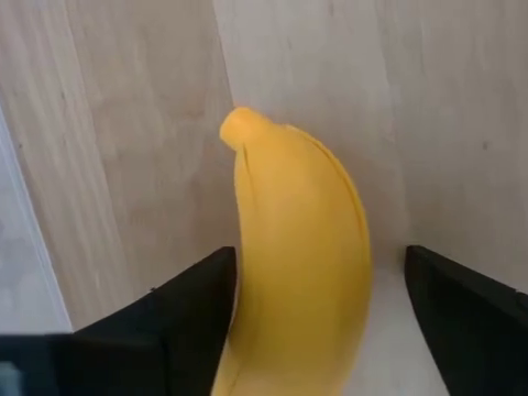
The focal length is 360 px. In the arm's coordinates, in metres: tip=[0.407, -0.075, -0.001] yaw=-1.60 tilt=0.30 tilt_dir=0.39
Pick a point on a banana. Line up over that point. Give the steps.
Banana: at (304, 282)
Going straight down, the gripper lands at: (319, 260)
Offset right in the picture ≈ -0.004 m
Offset up in the picture ≈ -0.001 m
Picture right, in the arm's axes = (cos(yaw), sin(yaw)) = (cos(-1.60), sin(-1.60)) = (-0.029, -1.000)
Picture up, in the arm's axes = (-sin(yaw), cos(yaw)) = (1.000, -0.029)
Move = offset right × picture right + offset up × picture up = -0.004 × (-0.029, -1.000) + (-0.001) × (1.000, -0.029) = (-0.001, 0.004) m
Target = tip + move = (0.407, -0.075) + (-0.001, 0.004) = (0.406, -0.071) m
Distance to move = √((-0.001)² + 0.004²) = 0.004 m
Lined up already (within 0.02 m)? 0.004 < 0.02, so yes
